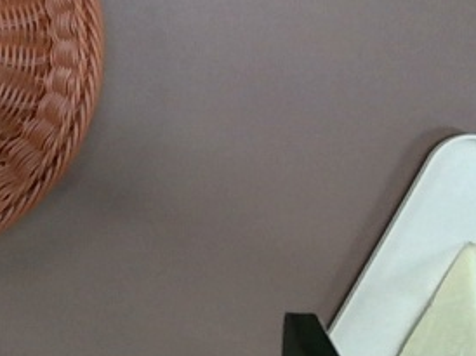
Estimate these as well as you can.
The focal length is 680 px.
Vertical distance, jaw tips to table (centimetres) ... 34
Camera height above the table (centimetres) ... 49
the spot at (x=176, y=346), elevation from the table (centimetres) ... 0
